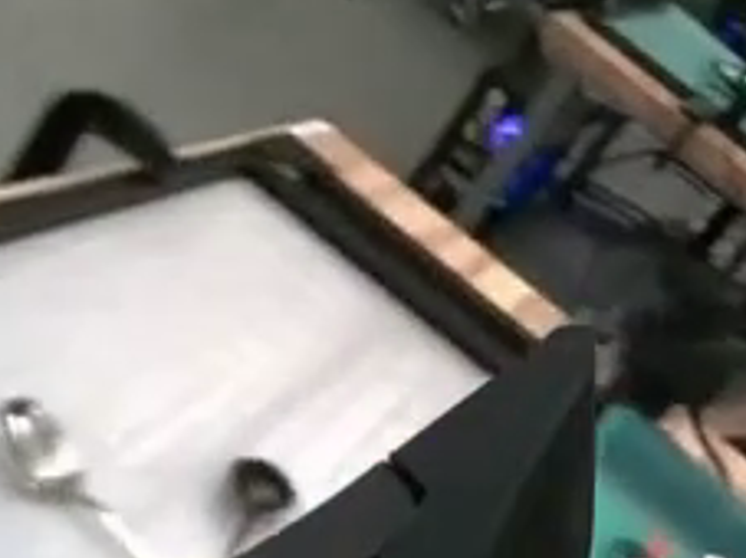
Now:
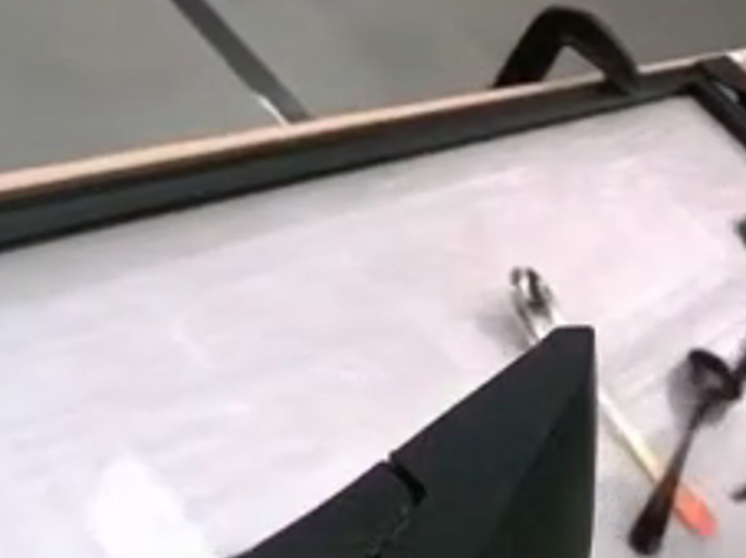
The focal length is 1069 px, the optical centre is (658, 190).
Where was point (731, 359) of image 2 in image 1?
[286, 466]
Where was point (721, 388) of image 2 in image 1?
[272, 500]
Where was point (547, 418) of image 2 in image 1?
on the gripper
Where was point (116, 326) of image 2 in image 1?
out of view
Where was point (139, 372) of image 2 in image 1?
out of view
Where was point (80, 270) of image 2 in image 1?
out of view
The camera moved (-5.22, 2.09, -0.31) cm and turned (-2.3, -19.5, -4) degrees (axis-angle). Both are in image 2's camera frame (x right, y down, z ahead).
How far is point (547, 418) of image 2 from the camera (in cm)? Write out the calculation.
Match in image 1: it moves with the camera, so can't triangulate
Depth by eye ≈ 8.3 cm
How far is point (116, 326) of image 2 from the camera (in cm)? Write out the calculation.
Match in image 1: out of view, so can't triangulate
Depth by eye ≈ 44.2 cm
